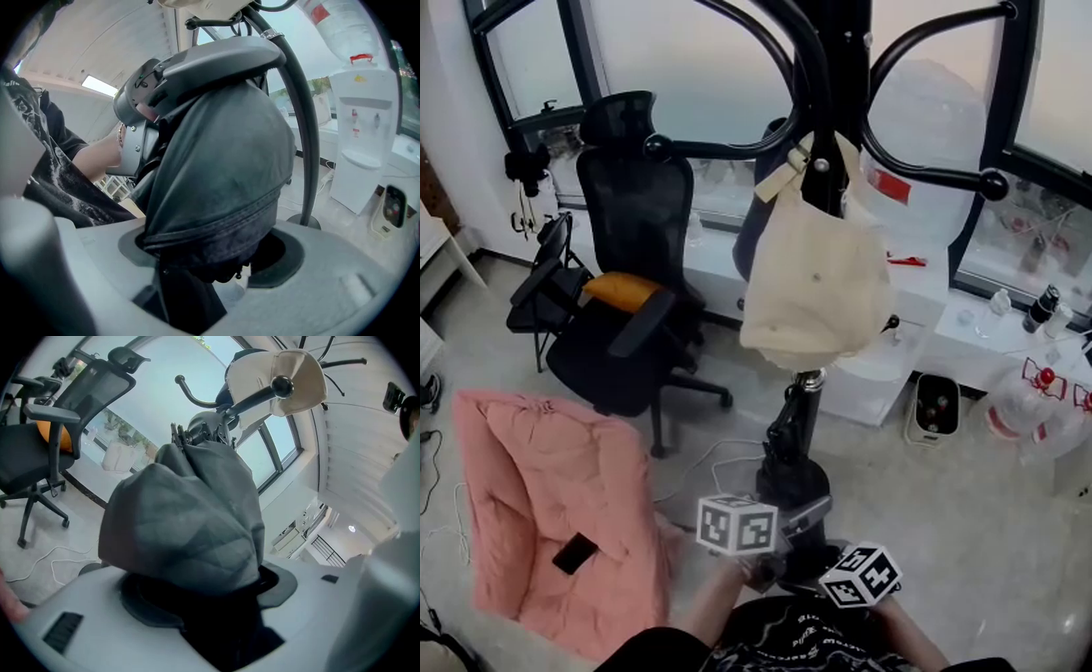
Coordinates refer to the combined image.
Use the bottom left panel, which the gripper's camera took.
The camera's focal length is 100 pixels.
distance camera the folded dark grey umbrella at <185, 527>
The depth is 2.8in.
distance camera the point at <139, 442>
The depth is 35.2in.
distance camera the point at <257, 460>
The depth is 50.9in.
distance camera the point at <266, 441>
The depth is 44.4in.
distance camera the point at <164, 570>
The depth is 2.5in.
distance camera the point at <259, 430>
The depth is 41.2in.
